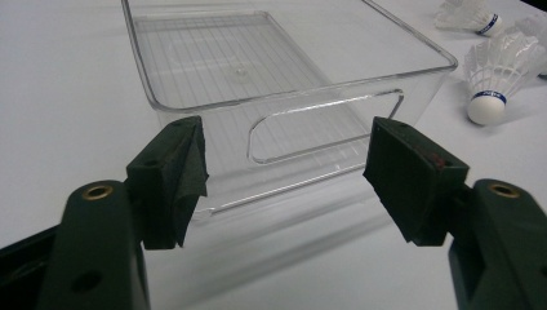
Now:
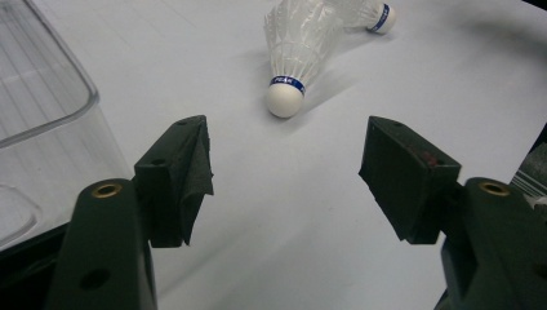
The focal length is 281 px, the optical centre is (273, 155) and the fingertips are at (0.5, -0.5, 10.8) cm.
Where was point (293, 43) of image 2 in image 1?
[503, 67]
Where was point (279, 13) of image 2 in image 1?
[492, 44]
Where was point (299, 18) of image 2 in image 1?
[515, 49]
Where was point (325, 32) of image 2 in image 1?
[534, 64]
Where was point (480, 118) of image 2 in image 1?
out of view
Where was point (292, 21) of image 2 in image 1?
[506, 50]
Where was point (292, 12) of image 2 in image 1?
[507, 43]
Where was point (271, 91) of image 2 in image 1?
[477, 101]
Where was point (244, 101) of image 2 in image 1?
[444, 107]
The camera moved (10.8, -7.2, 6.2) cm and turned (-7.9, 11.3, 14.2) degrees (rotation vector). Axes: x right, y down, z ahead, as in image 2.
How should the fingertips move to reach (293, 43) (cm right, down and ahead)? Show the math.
Match in image 1: (503, 67)
Lens distortion: small
Corrected for the turn = (503, 67) rotated by (7.9, -11.3, -14.2) degrees = (404, -9)
Parallax in x = 404 - 293 = 111 px
Pixels from centre = 404 - 273 = 131 px
Depth = (focal length * move right - pixels from centre * move ahead) / parallax = (281 * 10.8 - 131 * 6.2) / 111 = (3034.8 - 812.2) / 111 = 2222.6 / 111 = 20.0 cm
Right of the camera = (x - centre x) * depth / focal length = (293 - 273) * 20.0 / 281 = 1.4 cm
Down from the camera = (y - centre y) * depth / focal length = (43 - 155) * 20.0 / 281 = -8.0 cm
Offset = (right, down, depth) - fingertips = (1.4, -8.0, 20.0) - (0.5, -0.5, 10.8) = (0.9, -7.5, 9.2) cm
Between the fingers? no
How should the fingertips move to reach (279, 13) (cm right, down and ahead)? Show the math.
Match in image 1: (492, 44)
Lens distortion: small
Corrected for the turn = (492, 44) rotated by (7.9, -11.3, -14.2) degrees = (391, -30)
Parallax in x = 391 - 279 = 112 px
Pixels from centre = 391 - 273 = 118 px
Depth = (focal length * move right - pixels from centre * move ahead) / parallax = (281 * 10.8 - 118 * 6.2) / 112 = (3034.8 - 731.6) / 112 = 2303.2 / 112 = 20.6 cm
Right of the camera = (x - centre x) * depth / focal length = (279 - 273) * 20.6 / 281 = 0.4 cm
Down from the camera = (y - centre y) * depth / focal length = (13 - 155) * 20.6 / 281 = -10.4 cm
Offset = (right, down, depth) - fingertips = (0.4, -10.4, 20.6) - (0.5, -0.5, 10.8) = (-0.1, -9.9, 9.8) cm
Between the fingers? no
